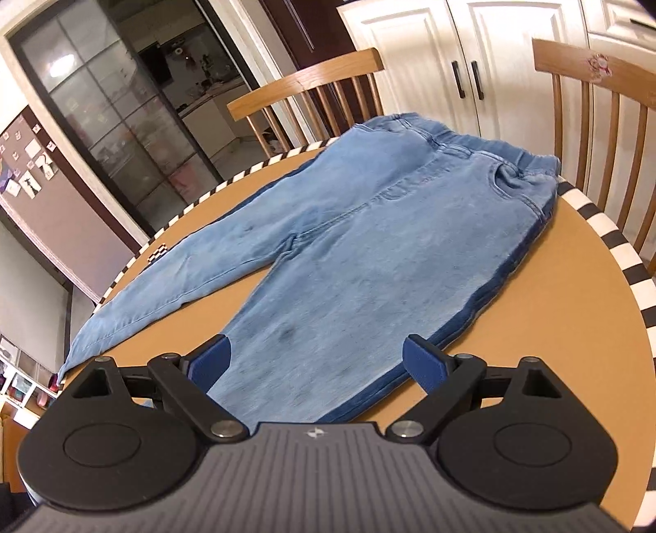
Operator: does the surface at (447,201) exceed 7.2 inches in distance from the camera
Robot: Yes.
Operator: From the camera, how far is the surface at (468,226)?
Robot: 9.8 inches.
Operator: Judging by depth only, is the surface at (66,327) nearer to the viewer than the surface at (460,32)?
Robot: No.
